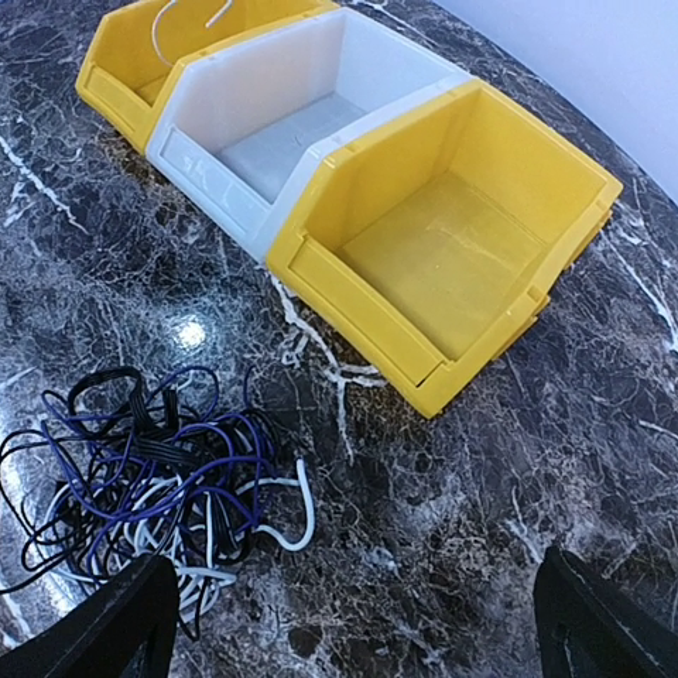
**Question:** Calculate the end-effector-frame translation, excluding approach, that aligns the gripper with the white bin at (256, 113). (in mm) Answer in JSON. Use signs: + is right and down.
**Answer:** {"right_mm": -72, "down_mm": -97}

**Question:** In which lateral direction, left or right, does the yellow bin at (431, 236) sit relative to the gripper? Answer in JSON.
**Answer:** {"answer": "right"}

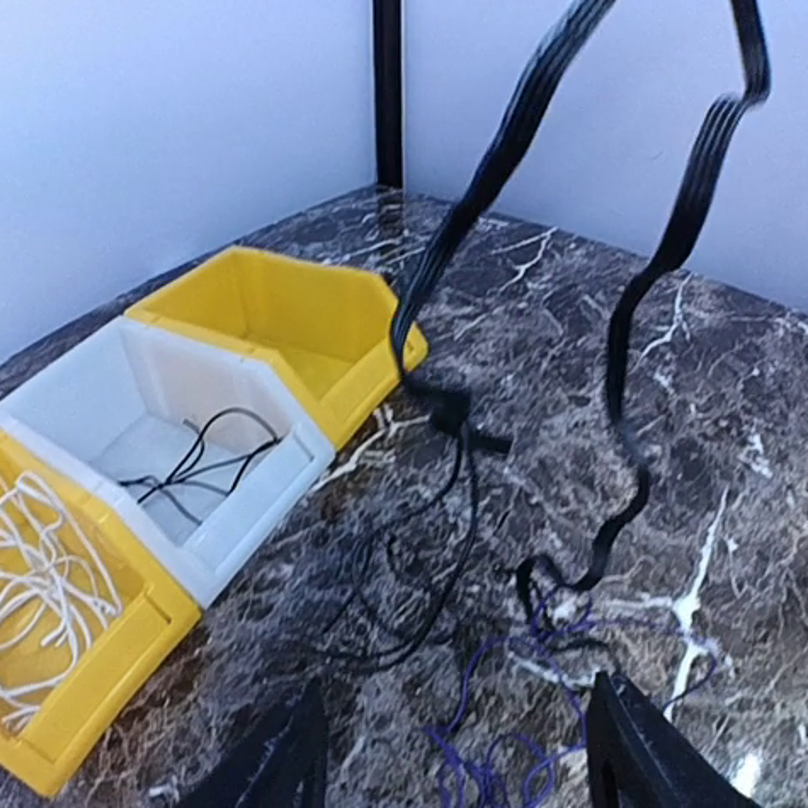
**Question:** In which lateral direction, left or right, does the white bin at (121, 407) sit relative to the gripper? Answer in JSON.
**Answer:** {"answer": "left"}

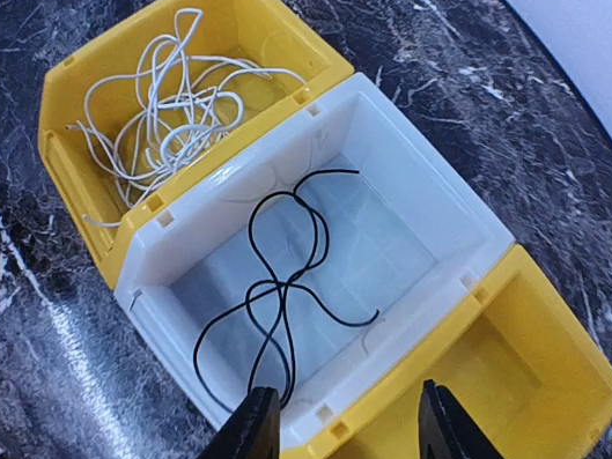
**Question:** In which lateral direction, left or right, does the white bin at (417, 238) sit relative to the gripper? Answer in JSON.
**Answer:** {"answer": "right"}

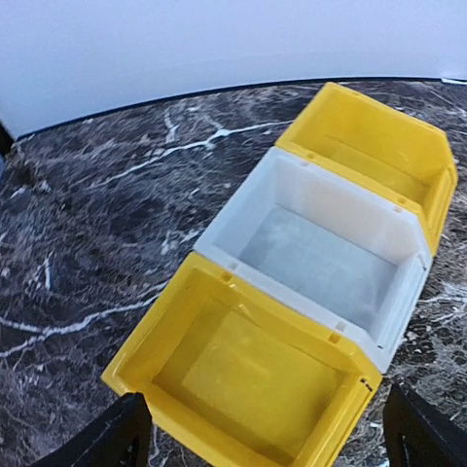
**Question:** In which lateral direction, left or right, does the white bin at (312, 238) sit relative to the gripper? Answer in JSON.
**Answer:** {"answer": "right"}

